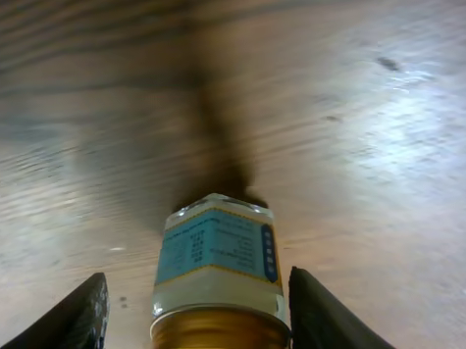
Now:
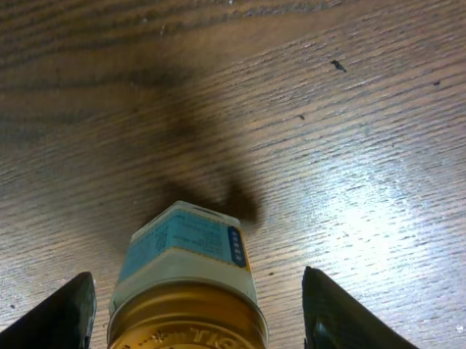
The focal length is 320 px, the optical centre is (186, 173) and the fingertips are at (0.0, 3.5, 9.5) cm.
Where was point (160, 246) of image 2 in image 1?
[196, 256]
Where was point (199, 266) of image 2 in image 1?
[233, 287]
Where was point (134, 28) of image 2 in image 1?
[139, 28]
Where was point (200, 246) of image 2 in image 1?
[234, 259]
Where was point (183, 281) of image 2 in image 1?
[217, 308]
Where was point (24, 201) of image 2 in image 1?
[51, 188]
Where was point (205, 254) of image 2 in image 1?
[239, 270]
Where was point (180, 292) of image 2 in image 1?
[213, 320]
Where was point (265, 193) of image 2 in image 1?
[296, 185]
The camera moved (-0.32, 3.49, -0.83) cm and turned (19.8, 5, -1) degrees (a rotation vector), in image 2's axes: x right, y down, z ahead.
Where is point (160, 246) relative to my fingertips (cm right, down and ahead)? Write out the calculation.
In image 1: (196, 256)
Lens distortion: small
Corrected for the turn = (196, 256) rotated by (-19.8, -5, 1) degrees = (164, 392)
Parallax in y = 392 − 246 = 146 px
Pixels from centre = 392 − 173 = 219 px
Depth = (focal length × move down − pixels from centre × move ahead) / parallax = (320 × 3.49 − 219 × (-0.83)) / 146 = (1116.8 − (-181.77)) / 146 = 1298.57 / 146 = 8.9 cm
Right of the camera = (x − centre x) × depth / focal length = (160 − 186) × 8.9 / 320 = -0.7 cm
Down from the camera = (y − centre y) × depth / focal length = (246 − 173) × 8.9 / 320 = 2.0 cm
From the fingertips = (right, down, depth) − fingertips = (-0.7, 2.0, 8.9) − (0.0, 3.5, 9.5) = (-0.7, -1.5, -0.6) cm
Between the fingers? maybe
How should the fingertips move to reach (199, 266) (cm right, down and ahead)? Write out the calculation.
In image 1: (233, 287)
Lens distortion: small
Corrected for the turn = (233, 287) rotated by (-19.8, -5, 1) degrees = (208, 435)
Parallax in y = 435 − 266 = 169 px
Pixels from centre = 435 − 173 = 262 px
Depth = (focal length × move down − pixels from centre × move ahead) / parallax = (320 × 3.49 − 262 × (-0.83)) / 169 = (1116.8 − (-217.46)) / 169 = 1334.26 / 169 = 7.9 cm
Right of the camera = (x − centre x) × depth / focal length = (199 − 186) × 7.9 / 320 = 0.3 cm
Down from the camera = (y − centre y) × depth / focal length = (266 − 173) × 7.9 / 320 = 2.3 cm
From the fingertips = (right, down, depth) − fingertips = (0.3, 2.3, 7.9) − (0.0, 3.5, 9.5) = (0.3, -1.2, -1.6) cm
Between the fingers? maybe
